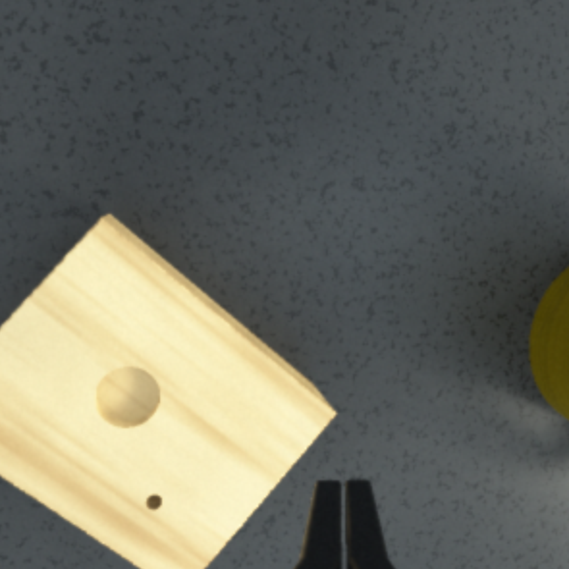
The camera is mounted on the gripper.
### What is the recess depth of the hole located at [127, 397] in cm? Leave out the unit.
0.5

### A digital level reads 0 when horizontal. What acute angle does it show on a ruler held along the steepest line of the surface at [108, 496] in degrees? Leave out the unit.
0

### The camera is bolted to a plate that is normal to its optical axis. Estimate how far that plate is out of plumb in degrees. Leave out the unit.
77

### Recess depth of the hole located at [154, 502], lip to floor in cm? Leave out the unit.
0.8

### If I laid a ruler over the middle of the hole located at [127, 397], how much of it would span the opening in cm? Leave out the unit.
1.6

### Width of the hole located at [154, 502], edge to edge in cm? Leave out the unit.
0.4

